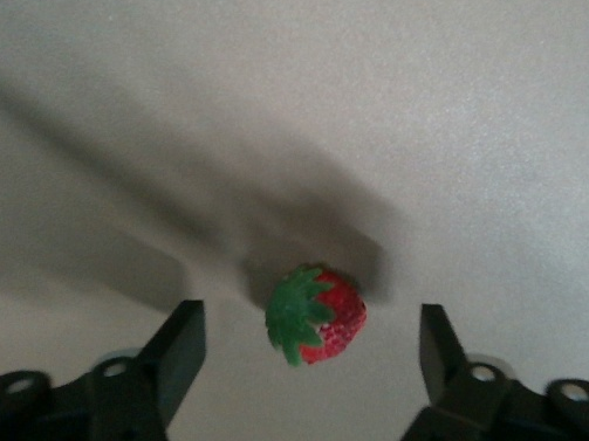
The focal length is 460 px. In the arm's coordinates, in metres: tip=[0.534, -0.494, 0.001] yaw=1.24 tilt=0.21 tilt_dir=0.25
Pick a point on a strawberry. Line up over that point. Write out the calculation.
Strawberry: pixel (315, 317)
Where the gripper would land: (312, 336)
Gap right in the image ≈ 0.001 m
Gap up in the image ≈ 0.015 m
Image right, in the arm's axes = (cos(yaw), sin(yaw)) = (cos(1.24), sin(1.24)) = (0.325, 0.946)
Image up, in the arm's axes = (-sin(yaw), cos(yaw)) = (-0.946, 0.325)
Move = gap right * image right + gap up * image up = 0.001 * (0.325, 0.946) + 0.015 * (-0.946, 0.325) = (-0.014, 0.006) m
New position = tip + move = (0.534, -0.494) + (-0.014, 0.006) = (0.520, -0.488) m
Length of the move = sqrt((-0.014)^2 + 0.006^2) = 0.015 m
Lined up already (within 0.02 m)? 0.015 < 0.02, so yes
